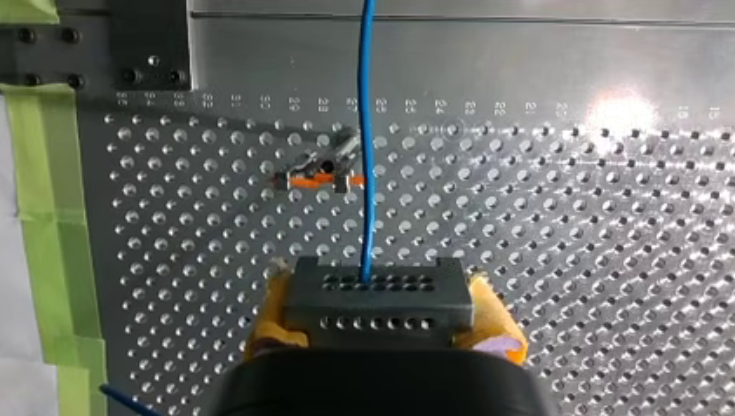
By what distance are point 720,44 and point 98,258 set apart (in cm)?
45.4

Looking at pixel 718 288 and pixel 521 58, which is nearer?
pixel 521 58

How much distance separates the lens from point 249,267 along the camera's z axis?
0.389 m

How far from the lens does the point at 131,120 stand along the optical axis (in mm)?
370

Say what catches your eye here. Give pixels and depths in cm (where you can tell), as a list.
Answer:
- connector (378, 291)
- blue cable (368, 131)
- perforated table (563, 216): 37.1 cm

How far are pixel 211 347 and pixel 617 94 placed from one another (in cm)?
34.4

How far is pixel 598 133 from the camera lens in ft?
1.165

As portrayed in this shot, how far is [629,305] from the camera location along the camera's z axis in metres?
0.380

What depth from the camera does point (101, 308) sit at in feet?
1.323

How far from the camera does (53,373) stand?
0.418 metres

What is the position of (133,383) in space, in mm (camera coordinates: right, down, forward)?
(-186, 140, 416)

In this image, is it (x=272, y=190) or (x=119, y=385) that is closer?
(x=272, y=190)

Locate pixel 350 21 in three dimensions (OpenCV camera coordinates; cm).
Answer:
(-1.1, -12.2, 34.9)

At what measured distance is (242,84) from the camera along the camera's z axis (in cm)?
36.1

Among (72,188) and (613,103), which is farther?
(72,188)

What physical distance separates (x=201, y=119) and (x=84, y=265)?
0.146m

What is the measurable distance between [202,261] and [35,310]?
5.55 inches

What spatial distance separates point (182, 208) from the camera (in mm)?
382
